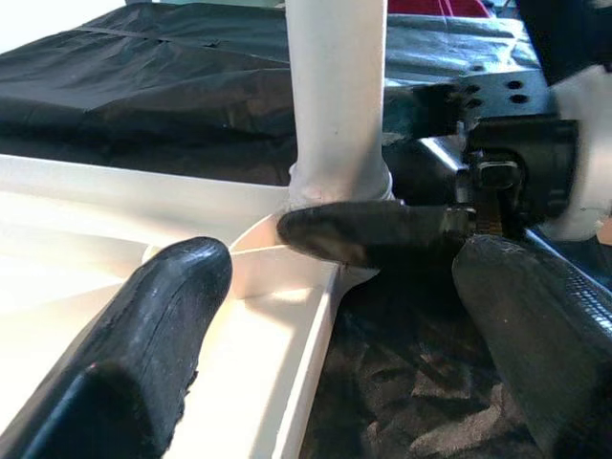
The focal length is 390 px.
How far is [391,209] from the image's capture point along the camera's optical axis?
133 millimetres

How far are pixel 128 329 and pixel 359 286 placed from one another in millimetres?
149

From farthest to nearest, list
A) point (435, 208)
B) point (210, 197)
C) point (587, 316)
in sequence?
point (210, 197)
point (435, 208)
point (587, 316)

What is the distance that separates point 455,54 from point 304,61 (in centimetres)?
39.8

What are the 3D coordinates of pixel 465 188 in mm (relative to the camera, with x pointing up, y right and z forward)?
(15, 58, 146)

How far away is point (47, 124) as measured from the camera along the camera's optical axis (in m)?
0.30

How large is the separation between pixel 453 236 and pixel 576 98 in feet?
0.19

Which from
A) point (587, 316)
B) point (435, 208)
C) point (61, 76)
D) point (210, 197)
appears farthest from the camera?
point (61, 76)

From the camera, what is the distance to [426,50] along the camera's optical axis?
47.9cm

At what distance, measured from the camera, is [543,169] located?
0.423 feet

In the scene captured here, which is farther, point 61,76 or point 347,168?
point 61,76

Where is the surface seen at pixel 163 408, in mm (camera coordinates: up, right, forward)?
(-30, -25, 65)

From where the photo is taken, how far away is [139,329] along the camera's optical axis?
0.06 metres

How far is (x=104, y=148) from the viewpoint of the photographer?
30.5 cm

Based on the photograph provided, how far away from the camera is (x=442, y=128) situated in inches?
7.23

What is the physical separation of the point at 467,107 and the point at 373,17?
0.174 feet

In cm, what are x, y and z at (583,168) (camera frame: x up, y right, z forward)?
(1.9, 8.6, 12.2)

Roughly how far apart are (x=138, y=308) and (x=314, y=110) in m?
0.10

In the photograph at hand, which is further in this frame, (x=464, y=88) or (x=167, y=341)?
(x=464, y=88)

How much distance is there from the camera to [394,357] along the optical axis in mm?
169

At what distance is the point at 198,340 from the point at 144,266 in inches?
0.79

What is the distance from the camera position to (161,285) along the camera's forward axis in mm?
69
